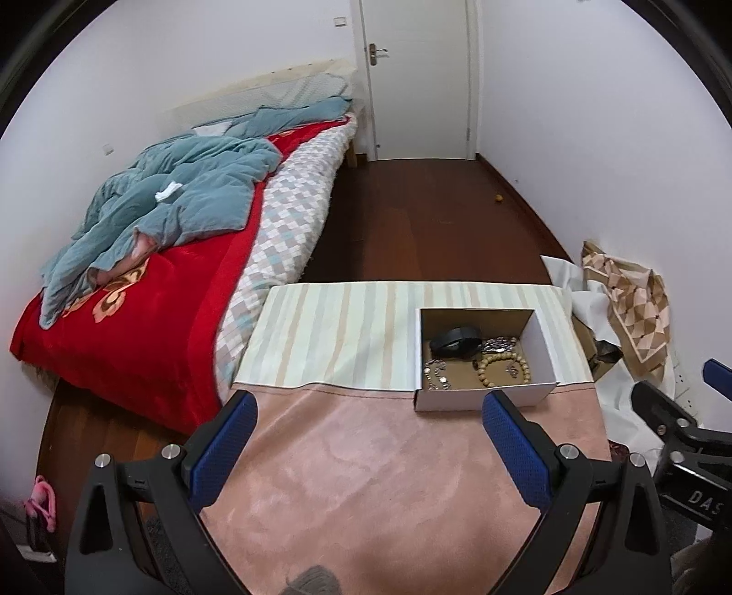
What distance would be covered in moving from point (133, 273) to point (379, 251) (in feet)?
3.42

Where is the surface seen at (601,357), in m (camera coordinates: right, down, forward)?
(0.698, 0.141, 0.617)

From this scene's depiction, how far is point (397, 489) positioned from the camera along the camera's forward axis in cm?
28.3

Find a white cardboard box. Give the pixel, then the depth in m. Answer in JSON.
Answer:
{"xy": [540, 341], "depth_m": 0.331}

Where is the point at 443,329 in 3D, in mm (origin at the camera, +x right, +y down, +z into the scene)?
(109, 28, 397)

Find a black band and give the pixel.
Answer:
(455, 342)

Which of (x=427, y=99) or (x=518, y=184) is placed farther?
(x=427, y=99)

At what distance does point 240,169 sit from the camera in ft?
2.22

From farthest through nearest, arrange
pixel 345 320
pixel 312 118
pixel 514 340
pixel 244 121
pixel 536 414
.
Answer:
pixel 244 121
pixel 312 118
pixel 345 320
pixel 514 340
pixel 536 414

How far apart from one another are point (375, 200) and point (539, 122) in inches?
43.79

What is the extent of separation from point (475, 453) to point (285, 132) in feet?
5.84

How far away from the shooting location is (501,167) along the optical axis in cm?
167.2

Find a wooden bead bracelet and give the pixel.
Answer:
[503, 367]

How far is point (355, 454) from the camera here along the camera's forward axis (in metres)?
0.32

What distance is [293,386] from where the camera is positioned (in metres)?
0.39

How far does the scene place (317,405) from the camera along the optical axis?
0.36m

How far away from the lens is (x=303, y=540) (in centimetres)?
24.3

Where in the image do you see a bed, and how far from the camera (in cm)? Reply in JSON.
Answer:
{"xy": [151, 275], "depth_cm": 52.3}

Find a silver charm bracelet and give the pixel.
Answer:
[436, 374]

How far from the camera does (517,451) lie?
7.6cm

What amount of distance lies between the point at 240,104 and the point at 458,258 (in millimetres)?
1999

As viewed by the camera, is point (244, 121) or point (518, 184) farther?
point (244, 121)
